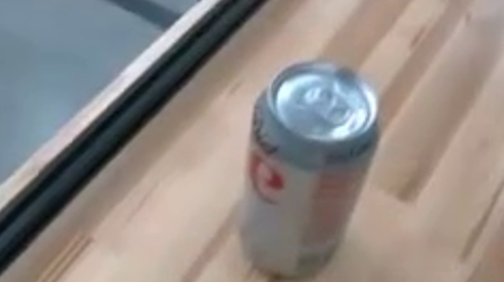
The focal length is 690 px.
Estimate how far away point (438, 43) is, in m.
0.558
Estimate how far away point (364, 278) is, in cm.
42.8
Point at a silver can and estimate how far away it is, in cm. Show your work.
Pixel: (312, 144)
Opposite edges: (249, 163), (364, 176)
Span in pixels = sqrt((364 - 249)**2 + (176 - 163)**2) = 116 px
Actual span ~ 5.8 cm
Depth = focal length * actual span / span in pixels = 690 * 5.8 / 116 = 34.5 cm
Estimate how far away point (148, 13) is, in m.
1.846
